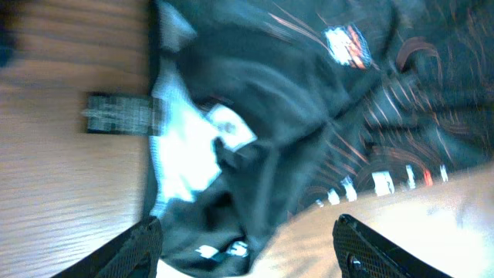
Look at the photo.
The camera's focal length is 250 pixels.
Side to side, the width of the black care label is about 29 mm.
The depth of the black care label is 183 mm.
